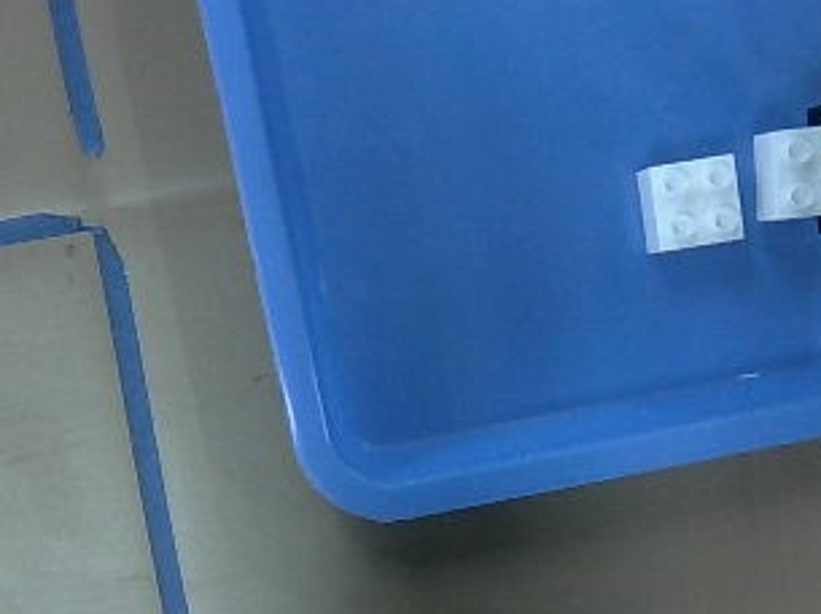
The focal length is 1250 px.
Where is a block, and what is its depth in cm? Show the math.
Pixel: (687, 197)
Edge pixels: (640, 212), (739, 196)
Apparent size = sqrt((739 - 640)^2 + (212 - 196)^2) = 100 px
Actual size: about 3.7 cm
Distance = focal length * actual size / apparent size = 1250 * 3.7 / 100 = 46.2 cm
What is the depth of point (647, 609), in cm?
50.5
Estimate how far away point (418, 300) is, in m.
0.49
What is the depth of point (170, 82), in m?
0.49
